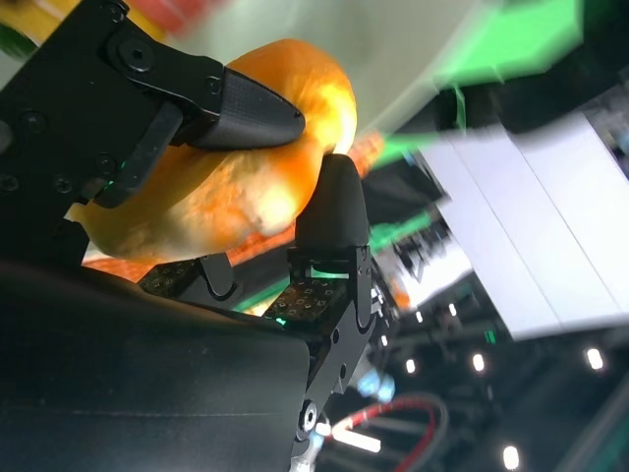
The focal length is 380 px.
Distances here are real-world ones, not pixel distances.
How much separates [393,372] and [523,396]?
199.1 cm

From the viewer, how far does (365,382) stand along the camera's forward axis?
112.0 centimetres

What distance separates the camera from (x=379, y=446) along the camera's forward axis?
4080 millimetres

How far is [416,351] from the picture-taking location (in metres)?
5.081

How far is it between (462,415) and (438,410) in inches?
13.68

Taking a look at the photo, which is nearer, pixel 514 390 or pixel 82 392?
pixel 82 392

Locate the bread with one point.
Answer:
[232, 167]

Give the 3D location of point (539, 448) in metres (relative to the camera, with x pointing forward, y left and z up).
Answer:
(2.801, -1.626, -1.587)

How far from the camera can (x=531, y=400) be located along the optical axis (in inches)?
129.49

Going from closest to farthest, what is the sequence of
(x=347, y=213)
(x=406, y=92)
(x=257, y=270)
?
(x=347, y=213) < (x=406, y=92) < (x=257, y=270)

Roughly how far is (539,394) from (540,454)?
2.150ft

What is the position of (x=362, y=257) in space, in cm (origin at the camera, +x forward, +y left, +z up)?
(12.2, -1.3, -0.7)

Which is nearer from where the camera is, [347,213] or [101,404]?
[101,404]

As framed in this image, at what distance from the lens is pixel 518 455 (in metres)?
2.862

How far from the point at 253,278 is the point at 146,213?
839 mm

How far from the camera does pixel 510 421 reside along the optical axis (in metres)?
3.230

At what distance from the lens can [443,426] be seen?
12.231 feet

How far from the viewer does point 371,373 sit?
1.134 metres
